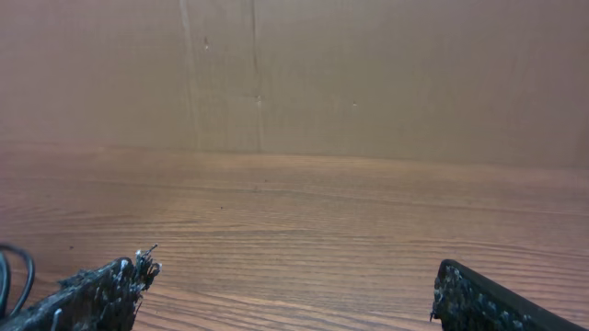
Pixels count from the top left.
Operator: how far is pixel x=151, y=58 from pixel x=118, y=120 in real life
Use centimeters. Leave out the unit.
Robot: 17.5
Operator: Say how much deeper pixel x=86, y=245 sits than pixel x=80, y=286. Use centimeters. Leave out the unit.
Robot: 32.2
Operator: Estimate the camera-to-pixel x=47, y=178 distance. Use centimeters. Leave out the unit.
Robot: 56.9
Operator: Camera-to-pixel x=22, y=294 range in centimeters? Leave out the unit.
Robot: 32.2
